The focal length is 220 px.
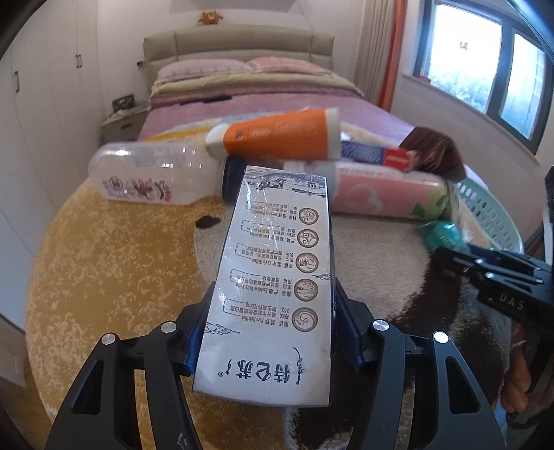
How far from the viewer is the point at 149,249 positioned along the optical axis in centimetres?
16.4

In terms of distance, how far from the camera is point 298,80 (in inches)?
52.89

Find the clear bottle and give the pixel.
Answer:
(153, 177)

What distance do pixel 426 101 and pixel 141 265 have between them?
7.900 ft

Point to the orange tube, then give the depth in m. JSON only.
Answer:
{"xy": [279, 138], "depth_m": 0.173}

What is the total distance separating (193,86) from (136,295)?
4.646 feet

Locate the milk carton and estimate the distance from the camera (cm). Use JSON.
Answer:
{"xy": [276, 293], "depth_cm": 8.9}

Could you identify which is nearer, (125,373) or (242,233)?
(125,373)

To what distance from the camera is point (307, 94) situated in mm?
1377

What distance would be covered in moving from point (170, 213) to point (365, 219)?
0.20 metres

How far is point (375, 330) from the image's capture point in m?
0.07

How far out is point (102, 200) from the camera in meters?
0.19

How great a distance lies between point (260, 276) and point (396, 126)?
1.43m

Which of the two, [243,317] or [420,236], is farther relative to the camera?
[420,236]

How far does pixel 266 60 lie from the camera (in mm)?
1338

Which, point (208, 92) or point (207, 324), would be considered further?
point (208, 92)

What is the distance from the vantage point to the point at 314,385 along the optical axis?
6.5 cm

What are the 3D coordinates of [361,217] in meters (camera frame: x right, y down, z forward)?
(0.087, -0.008, 0.210)

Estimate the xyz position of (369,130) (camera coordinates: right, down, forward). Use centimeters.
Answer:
(46.8, -48.5, 95.7)

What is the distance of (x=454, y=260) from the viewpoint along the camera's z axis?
13.5cm
